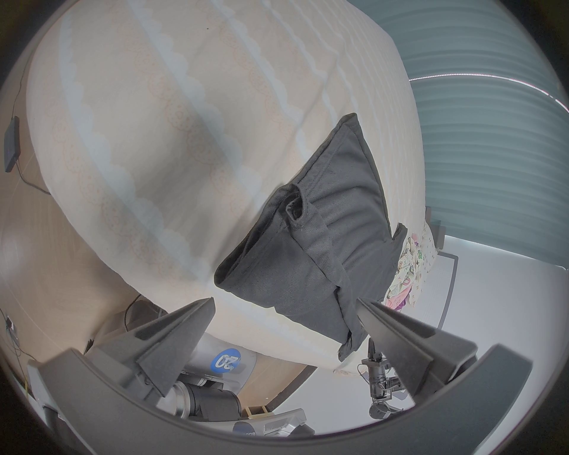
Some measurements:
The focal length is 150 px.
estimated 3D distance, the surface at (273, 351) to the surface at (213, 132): 28.9 cm
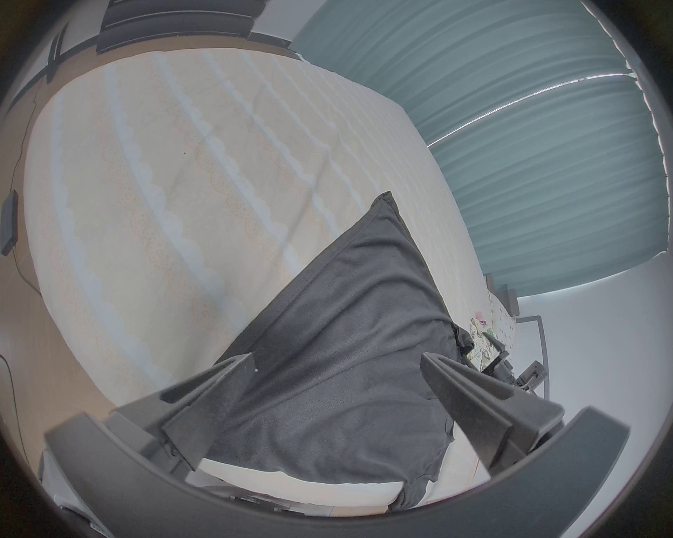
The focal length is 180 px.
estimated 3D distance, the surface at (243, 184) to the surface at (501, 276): 221.2 cm
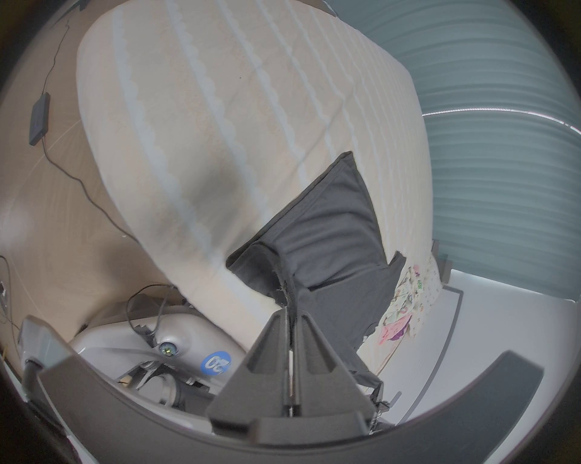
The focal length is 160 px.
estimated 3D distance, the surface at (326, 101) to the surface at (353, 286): 37.2 cm
